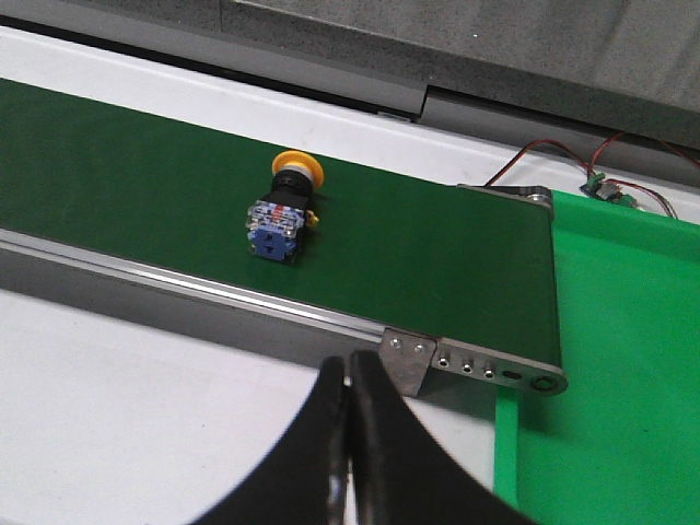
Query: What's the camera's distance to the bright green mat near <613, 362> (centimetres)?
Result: 41.2 centimetres
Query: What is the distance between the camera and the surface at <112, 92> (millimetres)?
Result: 569 millimetres
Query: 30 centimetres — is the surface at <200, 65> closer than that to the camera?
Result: no
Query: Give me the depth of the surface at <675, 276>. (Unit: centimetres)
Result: 48.5 centimetres
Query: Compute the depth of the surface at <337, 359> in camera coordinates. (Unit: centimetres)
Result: 10.8 centimetres
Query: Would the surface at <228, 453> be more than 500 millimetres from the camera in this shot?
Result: no
